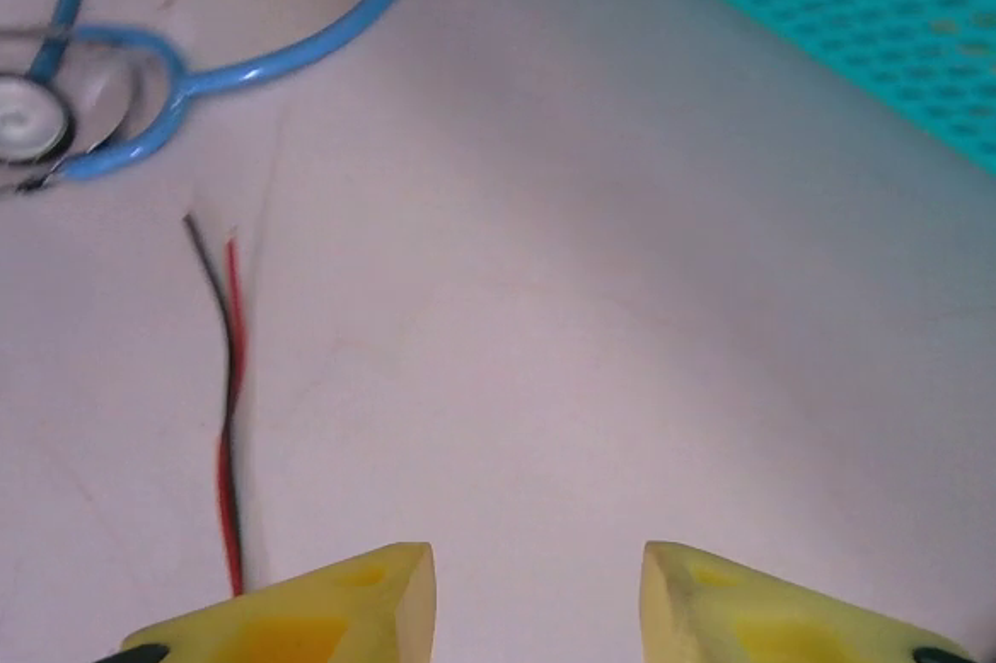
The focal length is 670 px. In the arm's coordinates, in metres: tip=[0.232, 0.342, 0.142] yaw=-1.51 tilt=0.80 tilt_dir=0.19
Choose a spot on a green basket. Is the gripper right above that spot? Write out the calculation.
Green basket: pixel (950, 21)
Spot straight below the gripper: (588, 571)
Gap right in the image ~ 0.100 m
Gap up in the image ~ 0.134 m
Image right, in the arm's axes = (cos(yaw), sin(yaw)) = (cos(-1.51), sin(-1.51)) = (0.061, -0.998)
Image up, in the arm's axes = (-sin(yaw), cos(yaw)) = (0.998, 0.061)
Move = gap right * image right + gap up * image up = 0.100 * (0.061, -0.998) + 0.134 * (0.998, 0.061) = (0.140, -0.092) m
Target = tip + move = (0.232, 0.342) + (0.140, -0.092) = (0.372, 0.250) m
Length of the move = sqrt(0.140**2 + (-0.092)**2) = 0.168 m
Lined up (within 0.02 m)? 0.168 >= 0.02, so no
